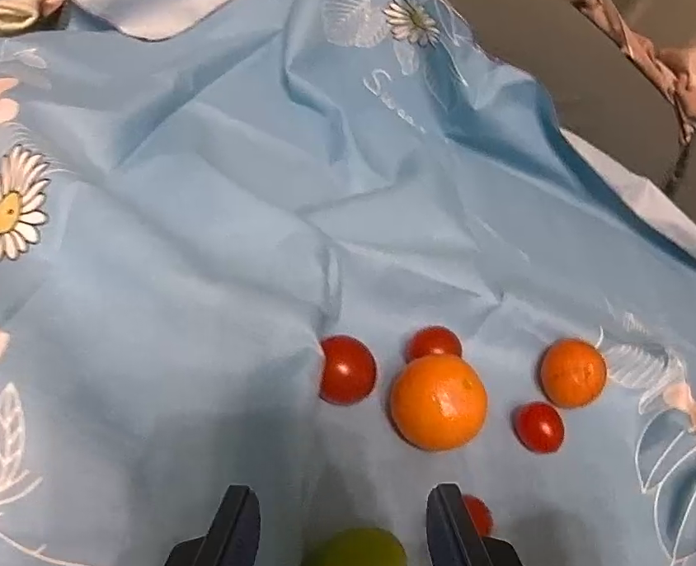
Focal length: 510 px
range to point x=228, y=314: 20.6 cm
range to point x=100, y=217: 21.9 cm
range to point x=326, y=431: 21.6 cm
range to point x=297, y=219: 25.4 cm
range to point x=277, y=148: 35.1 cm
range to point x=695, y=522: 23.8 cm
